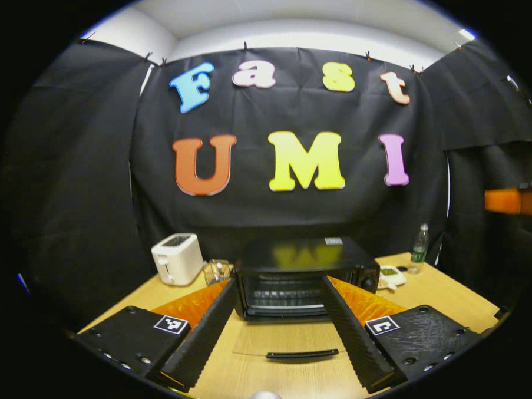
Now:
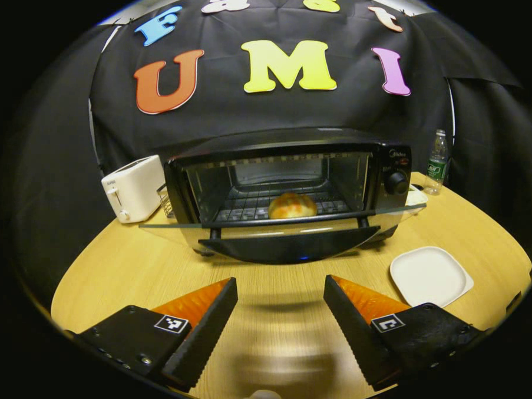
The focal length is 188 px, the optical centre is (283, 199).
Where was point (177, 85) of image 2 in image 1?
[212, 172]
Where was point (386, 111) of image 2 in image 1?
[385, 202]
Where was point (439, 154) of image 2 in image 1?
[421, 243]
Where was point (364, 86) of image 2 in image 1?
[368, 181]
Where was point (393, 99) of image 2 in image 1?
[393, 189]
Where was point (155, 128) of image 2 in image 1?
[192, 208]
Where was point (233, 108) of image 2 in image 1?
[259, 202]
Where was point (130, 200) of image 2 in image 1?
[177, 270]
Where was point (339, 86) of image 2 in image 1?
[347, 183]
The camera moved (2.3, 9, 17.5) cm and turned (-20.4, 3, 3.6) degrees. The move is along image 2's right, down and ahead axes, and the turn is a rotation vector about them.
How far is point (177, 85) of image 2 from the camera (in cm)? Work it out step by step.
In image 1: (212, 172)
Lens distortion: too large to triangulate
Depth: about 44.8 cm
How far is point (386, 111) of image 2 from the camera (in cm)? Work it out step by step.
In image 1: (385, 202)
Lens distortion: too large to triangulate
Depth: about 55.8 cm
